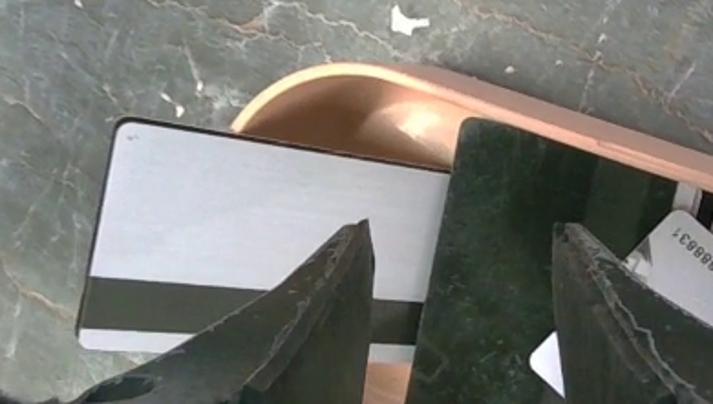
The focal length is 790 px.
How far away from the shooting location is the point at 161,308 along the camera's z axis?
0.19 m

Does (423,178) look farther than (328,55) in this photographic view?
No

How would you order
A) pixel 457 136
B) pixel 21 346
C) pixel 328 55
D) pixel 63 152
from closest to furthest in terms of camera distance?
pixel 457 136 → pixel 328 55 → pixel 63 152 → pixel 21 346

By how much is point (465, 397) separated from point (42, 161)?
154 mm

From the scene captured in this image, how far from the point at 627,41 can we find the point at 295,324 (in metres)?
0.13

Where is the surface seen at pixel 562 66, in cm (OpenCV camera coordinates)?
(5.2, -3.4, 19.3)

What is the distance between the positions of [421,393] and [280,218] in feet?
0.20

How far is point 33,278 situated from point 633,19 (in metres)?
0.21

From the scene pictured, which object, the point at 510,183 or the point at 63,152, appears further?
the point at 63,152

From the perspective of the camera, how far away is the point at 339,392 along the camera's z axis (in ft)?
0.35

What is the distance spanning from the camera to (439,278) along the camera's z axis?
0.661 ft

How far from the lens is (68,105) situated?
0.26m

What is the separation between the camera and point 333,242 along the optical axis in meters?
0.13

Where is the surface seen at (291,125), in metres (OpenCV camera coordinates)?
(-0.015, -0.018, 0.192)

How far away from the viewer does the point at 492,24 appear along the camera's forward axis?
198mm

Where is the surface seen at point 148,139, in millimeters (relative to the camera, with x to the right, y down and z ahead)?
(-43, -13, 175)

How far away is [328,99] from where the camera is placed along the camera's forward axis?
18.9cm

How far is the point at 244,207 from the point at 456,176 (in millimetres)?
51

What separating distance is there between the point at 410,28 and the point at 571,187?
0.202 ft

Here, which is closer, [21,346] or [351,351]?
[351,351]

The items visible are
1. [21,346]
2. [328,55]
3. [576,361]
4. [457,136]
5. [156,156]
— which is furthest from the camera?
[21,346]

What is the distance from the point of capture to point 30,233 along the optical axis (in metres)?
0.27

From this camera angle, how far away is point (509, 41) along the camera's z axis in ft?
0.65
